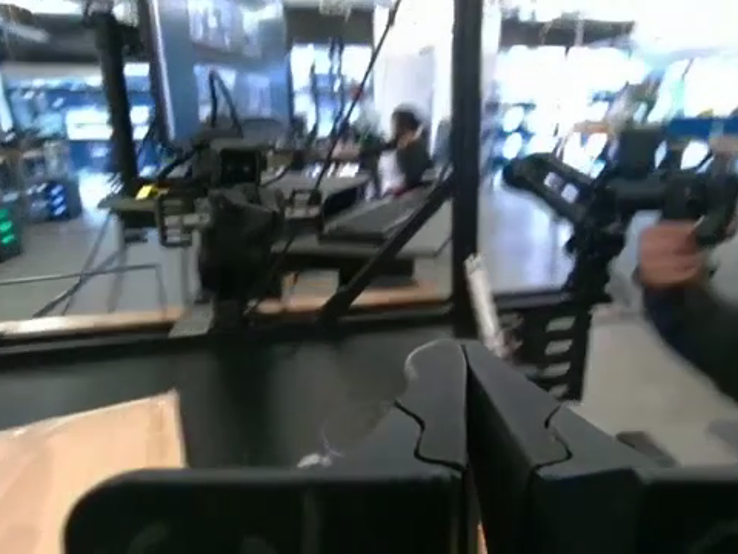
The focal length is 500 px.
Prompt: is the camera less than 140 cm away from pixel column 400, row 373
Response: yes

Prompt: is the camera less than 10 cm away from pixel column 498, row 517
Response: yes

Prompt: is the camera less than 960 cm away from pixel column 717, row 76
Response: yes

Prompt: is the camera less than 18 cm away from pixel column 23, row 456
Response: no

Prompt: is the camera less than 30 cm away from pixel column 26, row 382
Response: no

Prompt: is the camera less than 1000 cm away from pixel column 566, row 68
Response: yes

